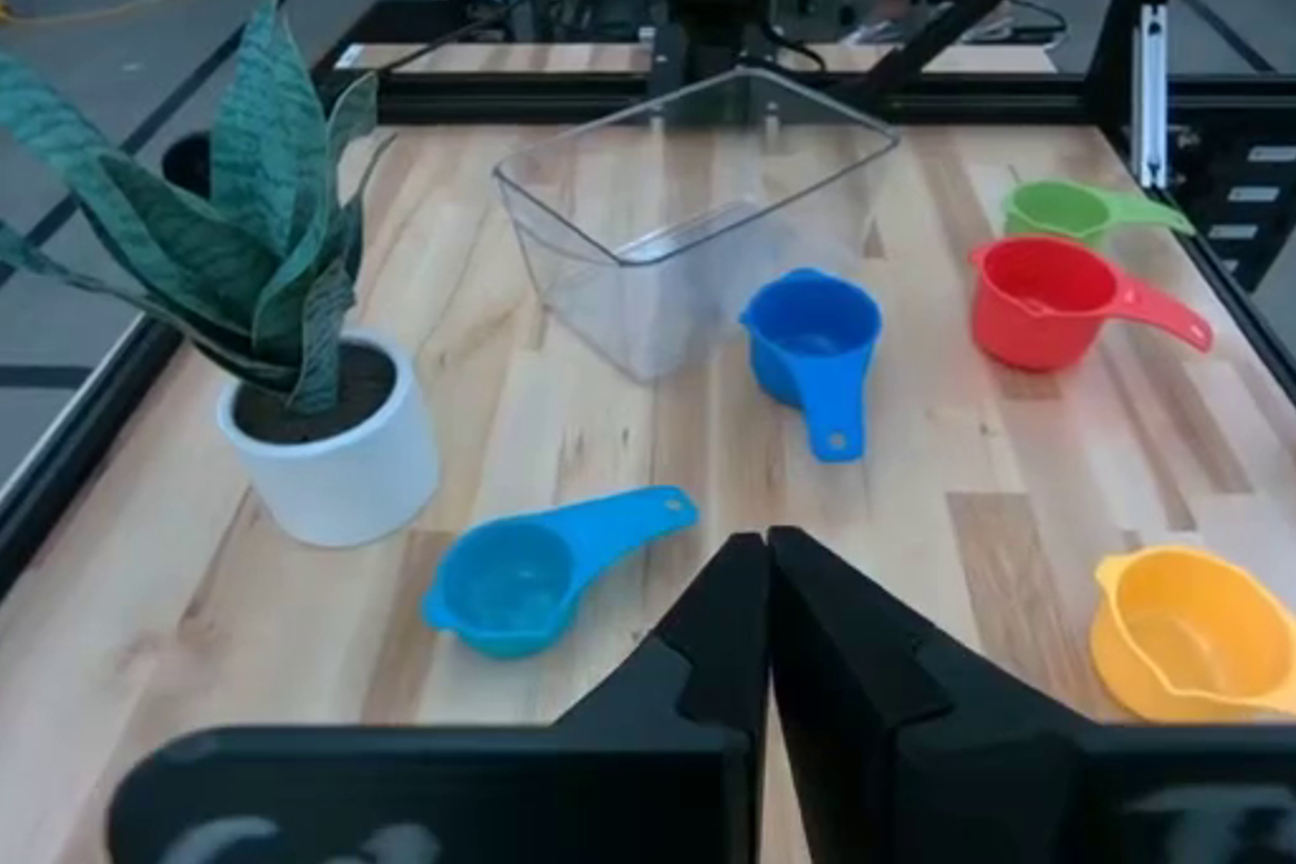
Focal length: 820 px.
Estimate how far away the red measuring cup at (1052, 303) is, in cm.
49.6
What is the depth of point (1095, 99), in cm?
75.9
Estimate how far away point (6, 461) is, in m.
1.635
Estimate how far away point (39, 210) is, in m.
2.278
